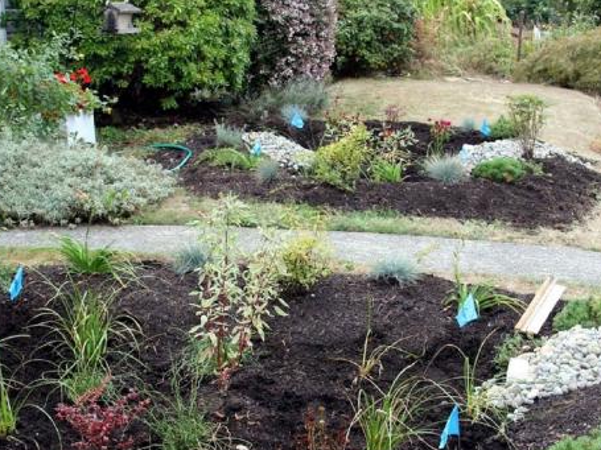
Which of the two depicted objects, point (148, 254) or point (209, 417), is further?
point (148, 254)

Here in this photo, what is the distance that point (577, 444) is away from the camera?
3161 mm

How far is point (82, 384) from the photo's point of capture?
3821mm

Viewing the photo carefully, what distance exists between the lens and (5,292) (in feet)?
15.3

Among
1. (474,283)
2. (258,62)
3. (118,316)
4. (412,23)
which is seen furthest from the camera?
(412,23)

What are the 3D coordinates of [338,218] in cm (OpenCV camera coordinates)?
(26, -4, 657)

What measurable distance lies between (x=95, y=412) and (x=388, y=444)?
3.55 feet

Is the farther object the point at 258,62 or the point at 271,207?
the point at 258,62

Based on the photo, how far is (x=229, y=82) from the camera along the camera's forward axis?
1007cm

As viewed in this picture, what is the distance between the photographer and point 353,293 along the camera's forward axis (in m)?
4.91

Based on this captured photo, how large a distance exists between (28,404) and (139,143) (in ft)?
17.8

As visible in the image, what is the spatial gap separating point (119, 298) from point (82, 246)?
0.56 m

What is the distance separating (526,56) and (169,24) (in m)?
8.74

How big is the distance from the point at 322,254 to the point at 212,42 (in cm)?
484

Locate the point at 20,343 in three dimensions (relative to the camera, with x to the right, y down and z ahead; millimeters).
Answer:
(-1265, 538, 4318)

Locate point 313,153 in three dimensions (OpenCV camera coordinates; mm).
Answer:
(108, -578, 7774)

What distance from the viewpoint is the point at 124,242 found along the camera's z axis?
5974 millimetres

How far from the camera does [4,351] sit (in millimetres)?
4240

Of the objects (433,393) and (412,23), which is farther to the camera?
(412,23)

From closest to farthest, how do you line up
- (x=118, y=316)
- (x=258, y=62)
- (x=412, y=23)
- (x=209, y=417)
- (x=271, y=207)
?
(x=209, y=417) < (x=118, y=316) < (x=271, y=207) < (x=258, y=62) < (x=412, y=23)

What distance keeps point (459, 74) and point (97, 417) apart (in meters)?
12.7

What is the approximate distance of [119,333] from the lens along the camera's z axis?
4.25 m

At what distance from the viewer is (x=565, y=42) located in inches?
576
